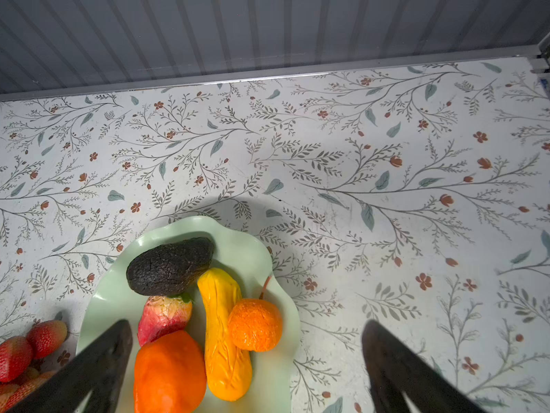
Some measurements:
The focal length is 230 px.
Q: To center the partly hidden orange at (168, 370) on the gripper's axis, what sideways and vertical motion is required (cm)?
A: Left 7.1 cm and down 13.8 cm
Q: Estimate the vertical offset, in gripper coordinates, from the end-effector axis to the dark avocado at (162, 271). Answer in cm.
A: Down 7.5 cm
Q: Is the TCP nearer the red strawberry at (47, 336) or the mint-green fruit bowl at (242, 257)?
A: The mint-green fruit bowl
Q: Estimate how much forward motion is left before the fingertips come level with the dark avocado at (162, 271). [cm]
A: Around 11.6 cm
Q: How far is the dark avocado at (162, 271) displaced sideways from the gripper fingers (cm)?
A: Left 8.4 cm
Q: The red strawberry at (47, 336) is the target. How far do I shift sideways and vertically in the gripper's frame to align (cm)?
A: Left 24.4 cm and down 17.9 cm
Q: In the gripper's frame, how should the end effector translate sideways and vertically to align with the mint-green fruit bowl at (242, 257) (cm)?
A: Left 0.4 cm and down 8.1 cm
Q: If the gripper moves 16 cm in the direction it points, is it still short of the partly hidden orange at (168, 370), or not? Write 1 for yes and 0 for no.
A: 0
